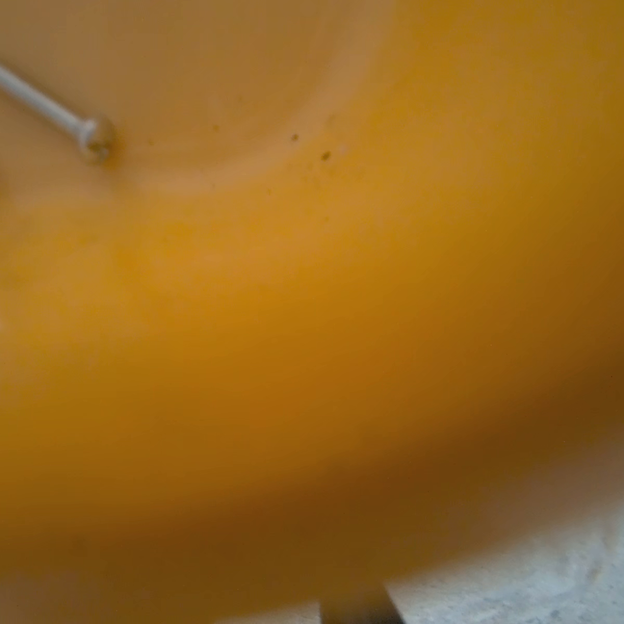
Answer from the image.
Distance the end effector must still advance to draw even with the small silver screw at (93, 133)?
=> 1.2 cm
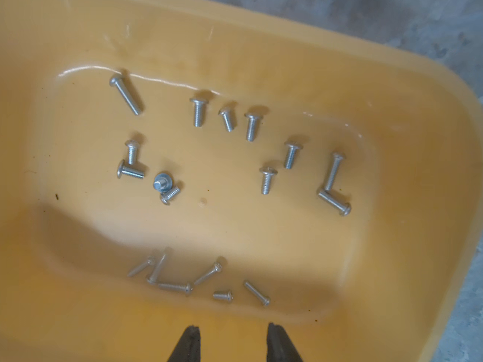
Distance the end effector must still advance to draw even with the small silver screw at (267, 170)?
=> 8.9 cm
